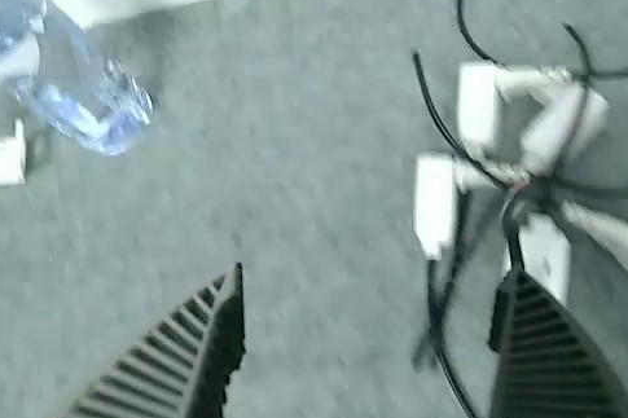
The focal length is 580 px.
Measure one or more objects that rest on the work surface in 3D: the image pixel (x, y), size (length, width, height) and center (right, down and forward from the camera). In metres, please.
small white plastic part: [435, 197]; [0.055, 0.022, 0.033]; [0.071, 0.000, 0.344] m
small white plastic part: [479, 108]; [0.051, 0.024, 0.033]; [0.100, -0.058, 0.357] m
small white plastic part: [512, 82]; [0.040, 0.014, 0.032]; [0.132, -0.072, 0.354] m

